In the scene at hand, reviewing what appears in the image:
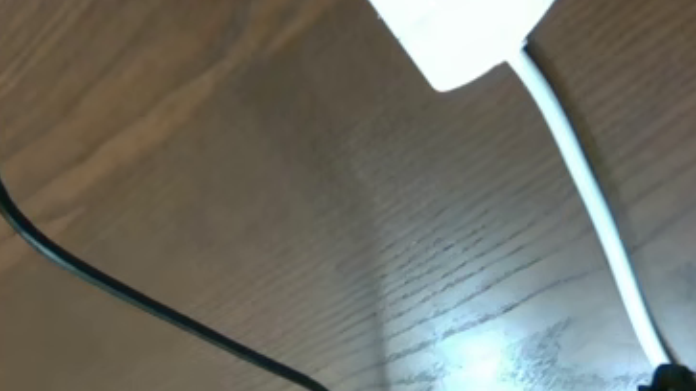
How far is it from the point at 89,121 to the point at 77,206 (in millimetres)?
51

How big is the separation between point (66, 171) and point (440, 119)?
20.8 cm

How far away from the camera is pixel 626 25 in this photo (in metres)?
0.257

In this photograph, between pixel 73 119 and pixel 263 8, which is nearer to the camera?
pixel 263 8

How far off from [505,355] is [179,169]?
0.189 m

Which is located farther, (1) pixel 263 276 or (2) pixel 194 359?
(2) pixel 194 359

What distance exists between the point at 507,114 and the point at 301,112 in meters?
0.094

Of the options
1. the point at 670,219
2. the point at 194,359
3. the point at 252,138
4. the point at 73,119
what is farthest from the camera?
the point at 194,359

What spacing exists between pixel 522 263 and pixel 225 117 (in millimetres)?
159

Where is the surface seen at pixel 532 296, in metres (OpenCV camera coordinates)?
(0.085, 0.047, 0.295)

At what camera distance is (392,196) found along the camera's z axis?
29.9 centimetres

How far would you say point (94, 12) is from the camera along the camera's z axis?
311 millimetres

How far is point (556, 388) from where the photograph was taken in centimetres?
30.4

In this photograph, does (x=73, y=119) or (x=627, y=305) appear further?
(x=73, y=119)

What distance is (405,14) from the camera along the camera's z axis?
25.1cm

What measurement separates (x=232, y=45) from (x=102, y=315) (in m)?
0.180

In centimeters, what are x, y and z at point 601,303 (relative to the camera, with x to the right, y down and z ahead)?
(11.4, 4.9, 28.9)

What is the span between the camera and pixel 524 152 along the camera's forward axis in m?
0.280

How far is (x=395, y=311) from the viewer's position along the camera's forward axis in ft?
1.031

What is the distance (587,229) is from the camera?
0.926 feet

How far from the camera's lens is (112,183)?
1.095 ft

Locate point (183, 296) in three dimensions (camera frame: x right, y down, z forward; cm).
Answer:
(-9.3, 5.6, 34.2)

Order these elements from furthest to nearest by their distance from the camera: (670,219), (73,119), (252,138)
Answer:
1. (73,119)
2. (252,138)
3. (670,219)
